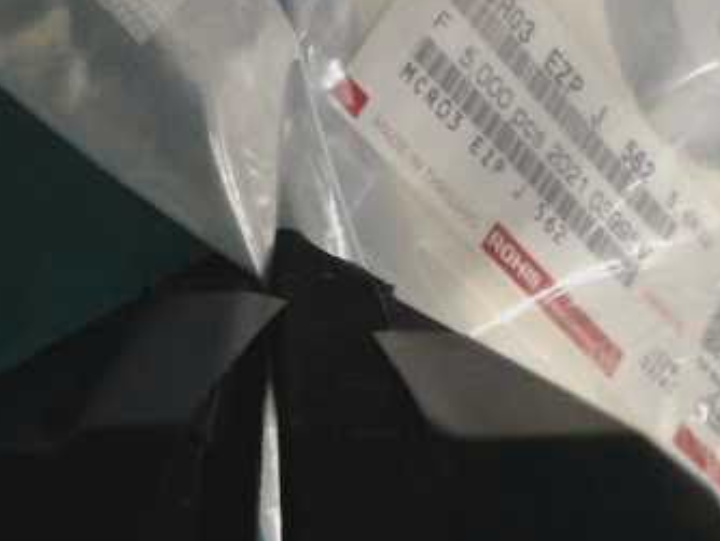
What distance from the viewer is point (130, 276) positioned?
0.163 m

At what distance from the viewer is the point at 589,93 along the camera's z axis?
0.624 ft

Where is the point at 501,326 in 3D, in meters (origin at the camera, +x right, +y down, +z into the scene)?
(0.020, 0.008, 0.194)

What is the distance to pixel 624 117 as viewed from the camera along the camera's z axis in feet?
0.636

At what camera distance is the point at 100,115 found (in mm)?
156

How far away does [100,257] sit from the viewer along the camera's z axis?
6.13 inches

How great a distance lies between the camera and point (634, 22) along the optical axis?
0.193m

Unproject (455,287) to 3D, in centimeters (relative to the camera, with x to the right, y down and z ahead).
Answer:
(1.3, 0.2, 18.8)

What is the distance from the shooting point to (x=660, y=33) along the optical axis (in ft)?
0.642

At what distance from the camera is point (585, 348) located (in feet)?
0.661

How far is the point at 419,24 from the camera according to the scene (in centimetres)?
17.7
